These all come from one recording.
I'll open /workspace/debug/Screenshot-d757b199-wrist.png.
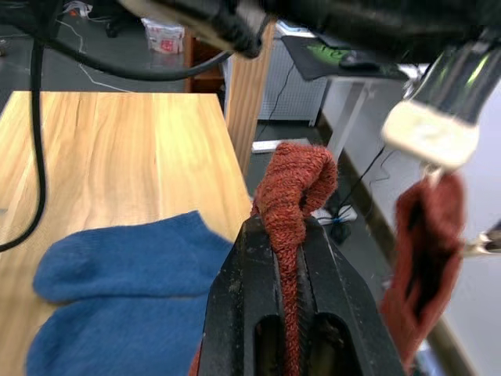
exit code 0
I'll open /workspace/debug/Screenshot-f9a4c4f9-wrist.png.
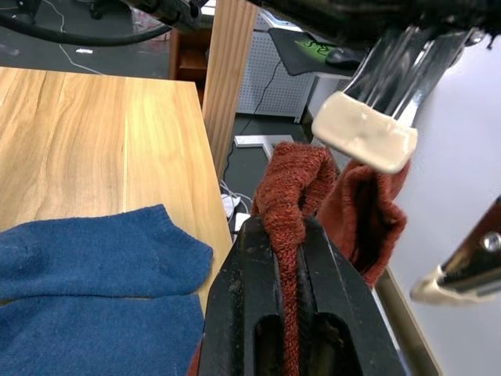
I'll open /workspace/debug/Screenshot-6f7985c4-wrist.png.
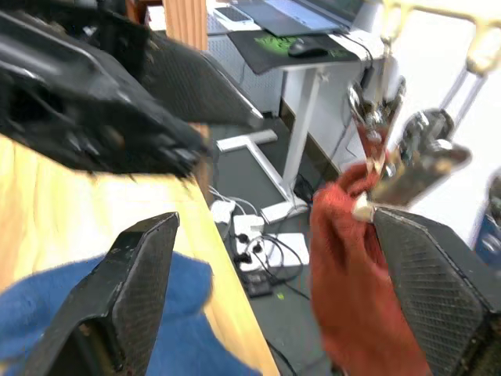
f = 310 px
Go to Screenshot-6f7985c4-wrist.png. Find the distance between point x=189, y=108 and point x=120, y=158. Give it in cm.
5.3

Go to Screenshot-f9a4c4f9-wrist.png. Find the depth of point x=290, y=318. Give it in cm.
6.4

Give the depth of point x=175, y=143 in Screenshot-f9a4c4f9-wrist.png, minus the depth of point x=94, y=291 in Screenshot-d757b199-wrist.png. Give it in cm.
15.5

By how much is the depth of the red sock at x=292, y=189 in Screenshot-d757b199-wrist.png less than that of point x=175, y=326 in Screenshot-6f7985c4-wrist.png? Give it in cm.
19.1

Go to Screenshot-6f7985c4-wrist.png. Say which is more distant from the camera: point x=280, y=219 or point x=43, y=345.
point x=280, y=219

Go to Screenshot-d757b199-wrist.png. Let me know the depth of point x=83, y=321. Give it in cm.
24.4

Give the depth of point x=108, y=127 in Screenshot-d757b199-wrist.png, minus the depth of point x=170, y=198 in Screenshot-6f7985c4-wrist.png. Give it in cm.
7.1

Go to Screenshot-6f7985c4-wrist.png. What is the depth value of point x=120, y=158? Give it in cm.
6.8

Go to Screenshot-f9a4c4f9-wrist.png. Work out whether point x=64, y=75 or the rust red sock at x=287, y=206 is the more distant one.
point x=64, y=75

